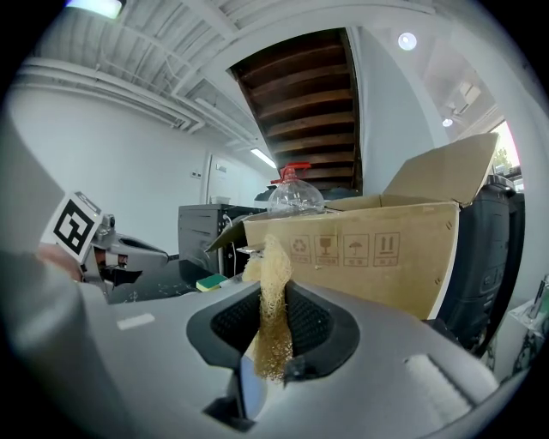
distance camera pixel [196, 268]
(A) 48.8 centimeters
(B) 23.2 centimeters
A
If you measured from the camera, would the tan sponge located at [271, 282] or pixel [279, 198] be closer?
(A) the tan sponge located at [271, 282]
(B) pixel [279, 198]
A
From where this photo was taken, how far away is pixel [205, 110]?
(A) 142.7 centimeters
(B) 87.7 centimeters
A
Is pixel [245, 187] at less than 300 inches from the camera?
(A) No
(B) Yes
B
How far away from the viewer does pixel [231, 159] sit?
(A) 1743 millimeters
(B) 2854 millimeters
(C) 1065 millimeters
B
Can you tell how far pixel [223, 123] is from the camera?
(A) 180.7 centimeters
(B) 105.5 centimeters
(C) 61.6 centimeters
A
